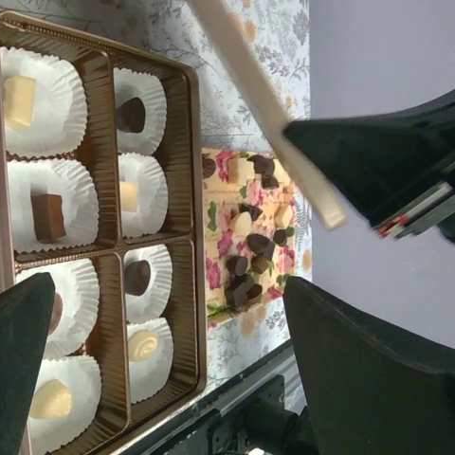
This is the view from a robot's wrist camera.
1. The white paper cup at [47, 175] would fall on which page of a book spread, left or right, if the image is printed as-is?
left
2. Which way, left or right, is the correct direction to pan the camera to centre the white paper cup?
left
